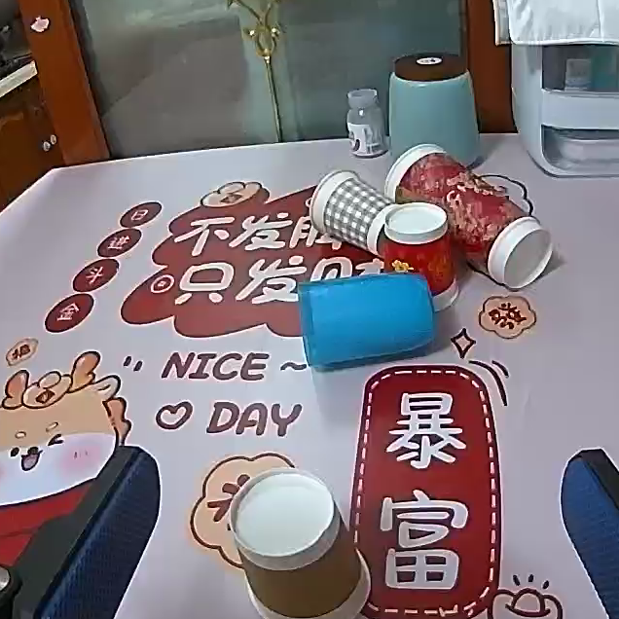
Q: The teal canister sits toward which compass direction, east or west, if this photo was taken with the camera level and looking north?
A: East.
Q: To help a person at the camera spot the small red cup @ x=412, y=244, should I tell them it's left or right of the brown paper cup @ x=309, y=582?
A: Right.
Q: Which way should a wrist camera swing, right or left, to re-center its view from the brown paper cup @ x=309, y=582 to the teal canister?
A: Right.
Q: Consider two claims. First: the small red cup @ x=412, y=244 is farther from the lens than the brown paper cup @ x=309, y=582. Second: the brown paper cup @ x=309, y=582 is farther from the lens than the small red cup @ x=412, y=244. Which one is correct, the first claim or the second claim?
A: The first claim.
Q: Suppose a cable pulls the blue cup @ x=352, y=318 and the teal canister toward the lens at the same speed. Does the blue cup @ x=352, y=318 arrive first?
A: Yes.
